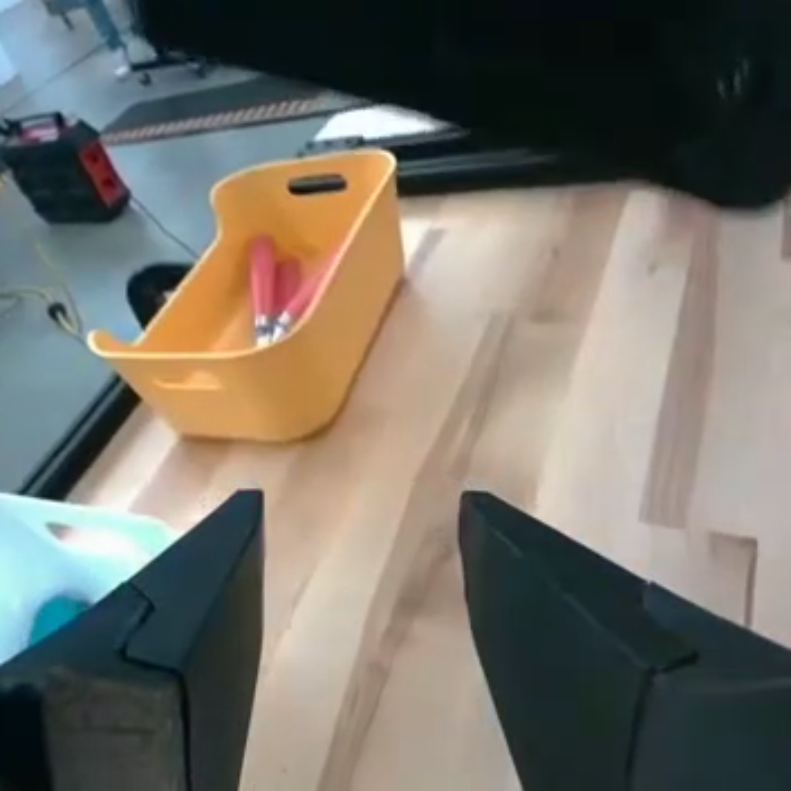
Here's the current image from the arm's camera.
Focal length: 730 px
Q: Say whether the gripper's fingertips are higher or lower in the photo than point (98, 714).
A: higher
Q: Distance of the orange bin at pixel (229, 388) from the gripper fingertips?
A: 10.8 in
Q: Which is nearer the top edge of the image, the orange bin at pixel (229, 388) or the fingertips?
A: the orange bin at pixel (229, 388)
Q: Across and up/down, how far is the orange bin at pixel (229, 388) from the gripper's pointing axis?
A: left: 1.8 in / down: 2.8 in
